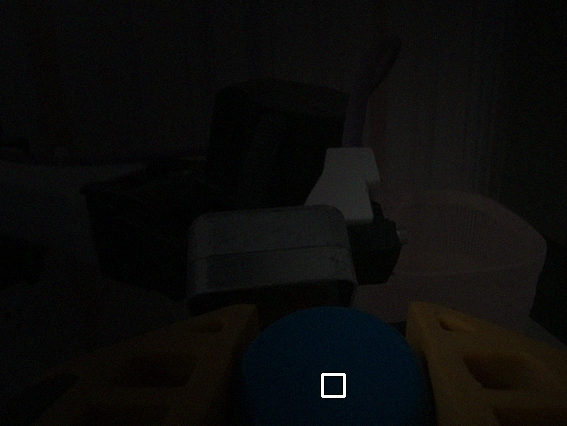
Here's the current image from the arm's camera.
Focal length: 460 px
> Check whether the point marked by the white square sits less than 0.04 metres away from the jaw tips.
yes
